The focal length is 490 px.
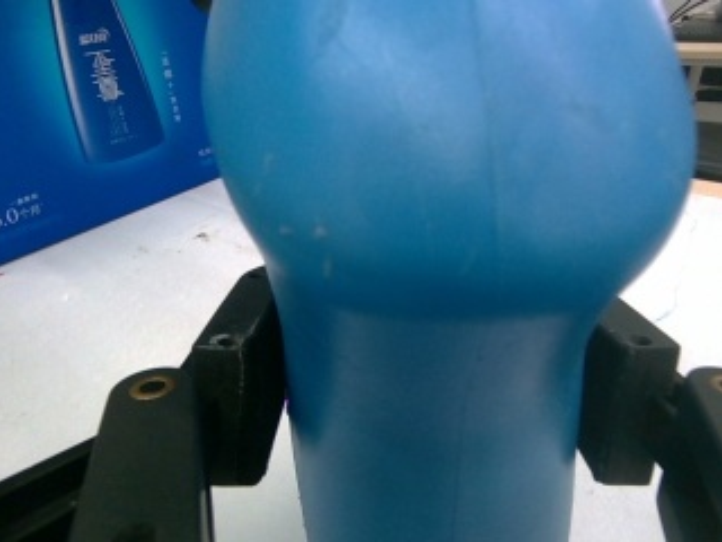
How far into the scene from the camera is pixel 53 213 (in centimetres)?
35.6

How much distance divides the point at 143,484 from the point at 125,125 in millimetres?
388

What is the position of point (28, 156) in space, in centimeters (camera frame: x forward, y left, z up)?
(33.2, 22.6, 7.8)

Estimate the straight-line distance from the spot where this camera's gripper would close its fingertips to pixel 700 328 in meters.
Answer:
0.21

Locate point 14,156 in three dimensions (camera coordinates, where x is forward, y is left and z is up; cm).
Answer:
(32.6, 23.1, 7.6)

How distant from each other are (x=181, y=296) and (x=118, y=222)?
0.455 ft

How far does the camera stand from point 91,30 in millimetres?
339

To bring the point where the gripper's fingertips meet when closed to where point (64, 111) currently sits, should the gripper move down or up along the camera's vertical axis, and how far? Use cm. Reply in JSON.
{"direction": "up", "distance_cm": 11.7}

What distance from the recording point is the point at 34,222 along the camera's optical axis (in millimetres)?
348

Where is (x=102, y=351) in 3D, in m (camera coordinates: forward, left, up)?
(0.255, 0.134, -0.042)

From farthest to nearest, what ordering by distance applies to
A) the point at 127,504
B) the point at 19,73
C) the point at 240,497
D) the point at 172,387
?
the point at 19,73 > the point at 240,497 > the point at 172,387 > the point at 127,504

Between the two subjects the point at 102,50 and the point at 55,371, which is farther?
the point at 102,50

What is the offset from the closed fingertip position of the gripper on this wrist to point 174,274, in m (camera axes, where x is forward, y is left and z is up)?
(0.205, 0.130, 0.004)

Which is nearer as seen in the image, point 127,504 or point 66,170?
point 127,504

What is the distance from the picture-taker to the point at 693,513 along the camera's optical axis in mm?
61

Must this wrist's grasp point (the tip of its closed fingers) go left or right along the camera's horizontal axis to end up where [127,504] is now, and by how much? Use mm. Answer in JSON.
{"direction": "left", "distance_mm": 32}

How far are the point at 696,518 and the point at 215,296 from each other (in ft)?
0.87

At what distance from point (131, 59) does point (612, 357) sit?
0.40 metres

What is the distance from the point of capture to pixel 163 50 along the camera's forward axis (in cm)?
38.4

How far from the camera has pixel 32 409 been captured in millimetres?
223

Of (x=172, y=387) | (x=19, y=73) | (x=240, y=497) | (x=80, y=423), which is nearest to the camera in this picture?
(x=172, y=387)

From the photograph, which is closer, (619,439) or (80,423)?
(619,439)

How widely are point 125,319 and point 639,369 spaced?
271mm

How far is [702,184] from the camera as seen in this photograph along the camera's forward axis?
393mm

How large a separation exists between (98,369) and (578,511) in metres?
0.22

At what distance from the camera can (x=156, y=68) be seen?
0.38 m

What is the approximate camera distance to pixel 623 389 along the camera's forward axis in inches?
2.84
